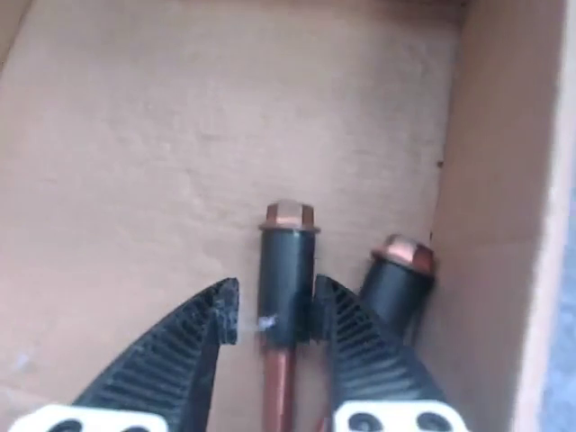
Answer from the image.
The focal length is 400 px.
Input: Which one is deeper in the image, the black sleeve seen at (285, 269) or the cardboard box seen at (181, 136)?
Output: cardboard box
